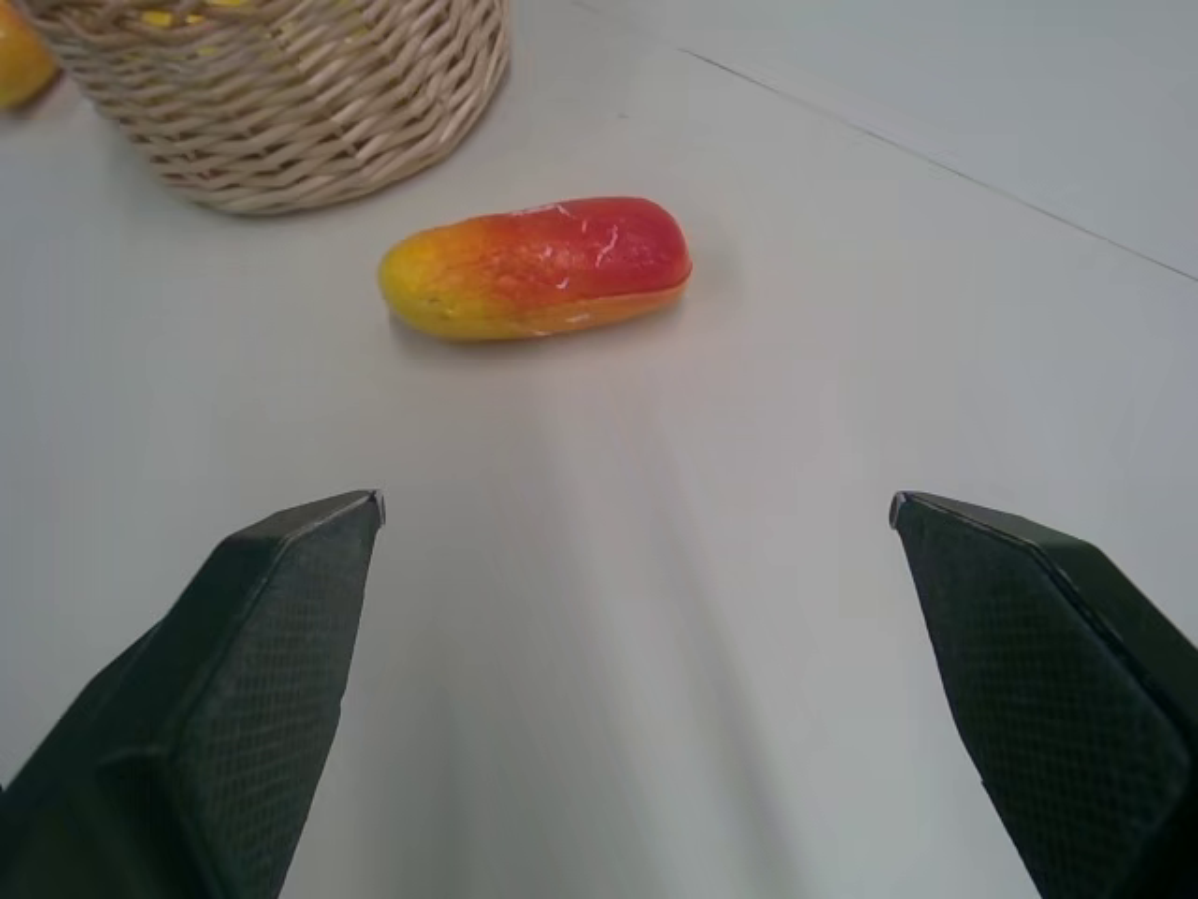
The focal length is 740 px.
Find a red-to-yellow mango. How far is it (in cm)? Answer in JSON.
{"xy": [571, 263], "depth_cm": 25.4}
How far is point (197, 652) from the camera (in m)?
0.061
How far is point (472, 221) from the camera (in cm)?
26.1
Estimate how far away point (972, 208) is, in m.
0.298
